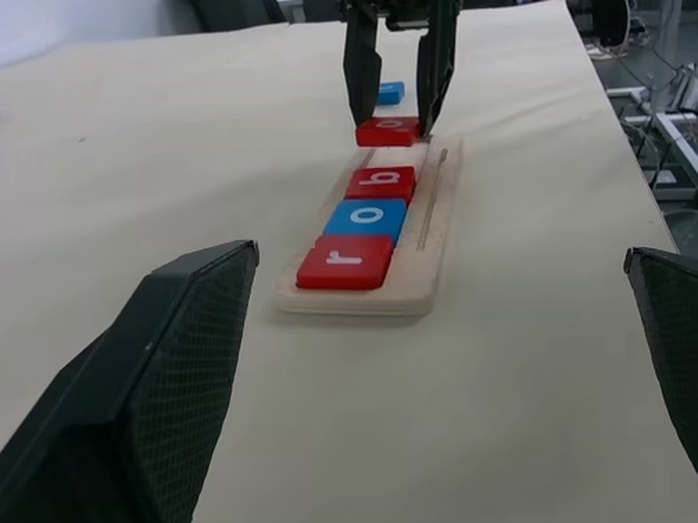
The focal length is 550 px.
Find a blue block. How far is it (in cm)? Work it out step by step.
Location: (380, 215)
Edges: (333, 213), (403, 223)
Size in pixels = sqrt((403 - 333)**2 + (223 - 213)**2) = 71 px
Actual size ~ 3.3 cm
Depth = focal length * actual size / size in pixels = 550 * 3.3 / 71 = 25.6 cm
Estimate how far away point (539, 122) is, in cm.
36.0
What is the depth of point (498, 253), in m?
0.226
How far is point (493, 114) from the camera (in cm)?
38.1
